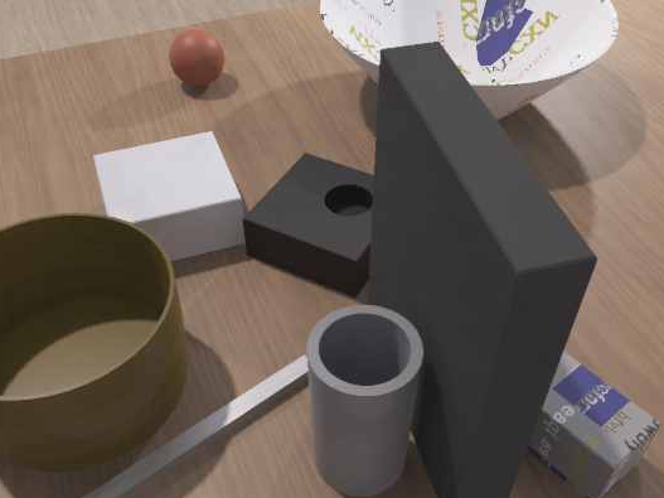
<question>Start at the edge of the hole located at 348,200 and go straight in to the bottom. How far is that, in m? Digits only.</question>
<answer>0.014</answer>
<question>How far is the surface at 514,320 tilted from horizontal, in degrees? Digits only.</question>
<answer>90</answer>
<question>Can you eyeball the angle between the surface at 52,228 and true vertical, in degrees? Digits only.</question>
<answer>0</answer>
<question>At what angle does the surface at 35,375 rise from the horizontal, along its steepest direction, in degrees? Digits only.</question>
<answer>0</answer>
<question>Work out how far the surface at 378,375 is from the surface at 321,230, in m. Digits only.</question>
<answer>0.118</answer>
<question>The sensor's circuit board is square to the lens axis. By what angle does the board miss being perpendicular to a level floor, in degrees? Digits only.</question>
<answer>43</answer>
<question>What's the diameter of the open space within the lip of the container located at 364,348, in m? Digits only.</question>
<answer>0.037</answer>
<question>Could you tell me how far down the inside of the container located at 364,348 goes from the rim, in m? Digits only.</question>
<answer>0.079</answer>
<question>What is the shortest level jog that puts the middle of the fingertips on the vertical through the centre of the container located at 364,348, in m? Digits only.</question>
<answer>0.146</answer>
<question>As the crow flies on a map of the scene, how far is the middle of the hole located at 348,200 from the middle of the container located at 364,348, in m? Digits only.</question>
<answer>0.157</answer>
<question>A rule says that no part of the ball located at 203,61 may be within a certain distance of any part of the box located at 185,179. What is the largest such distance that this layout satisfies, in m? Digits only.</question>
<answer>0.103</answer>
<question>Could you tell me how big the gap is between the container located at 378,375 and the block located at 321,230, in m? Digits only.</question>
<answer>0.081</answer>
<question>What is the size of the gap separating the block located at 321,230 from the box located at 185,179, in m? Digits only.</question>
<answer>0.006</answer>
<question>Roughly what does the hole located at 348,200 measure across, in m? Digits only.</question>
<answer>0.030</answer>
